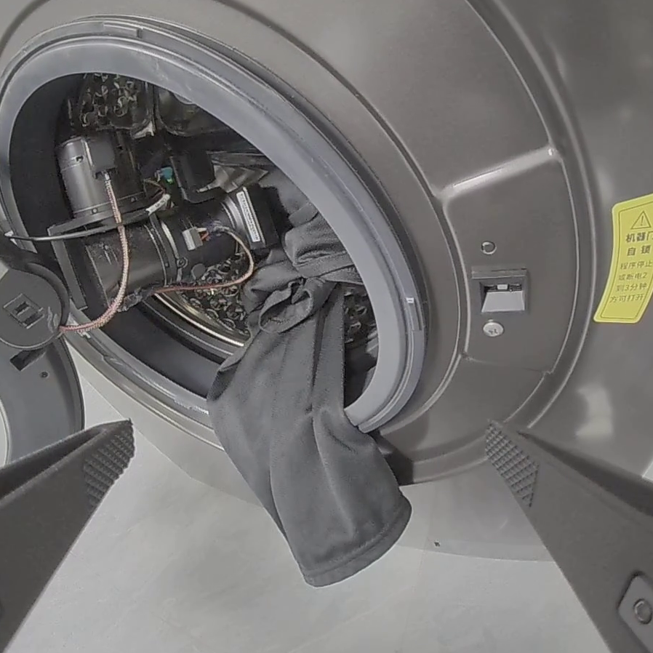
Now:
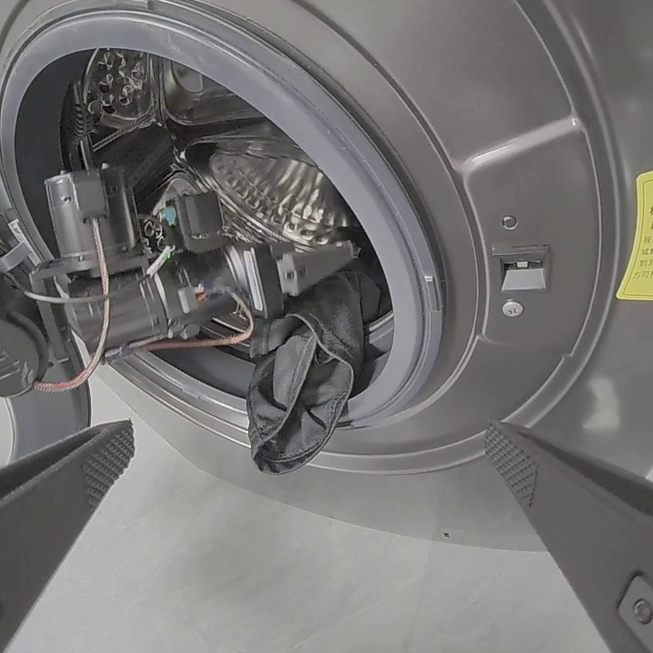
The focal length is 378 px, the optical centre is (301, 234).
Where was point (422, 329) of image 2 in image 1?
[406, 347]
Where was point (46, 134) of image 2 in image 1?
[40, 151]
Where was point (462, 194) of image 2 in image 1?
[442, 220]
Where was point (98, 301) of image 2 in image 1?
moved
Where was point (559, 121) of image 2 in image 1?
[536, 151]
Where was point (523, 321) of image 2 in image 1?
[504, 341]
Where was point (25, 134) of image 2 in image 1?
[19, 151]
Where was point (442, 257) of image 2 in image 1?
[423, 280]
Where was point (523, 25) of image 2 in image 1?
[500, 59]
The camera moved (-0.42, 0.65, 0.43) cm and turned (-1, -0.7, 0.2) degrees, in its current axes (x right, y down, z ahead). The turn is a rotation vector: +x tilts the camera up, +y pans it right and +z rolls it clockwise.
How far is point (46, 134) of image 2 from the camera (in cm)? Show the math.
Same point in image 1: (40, 151)
Lens distortion: too large to triangulate
Depth by eye ≈ 24.3 cm
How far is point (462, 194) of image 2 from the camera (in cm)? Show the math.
Same point in image 1: (442, 220)
Lens distortion: too large to triangulate
Depth by eye ≈ 12.6 cm
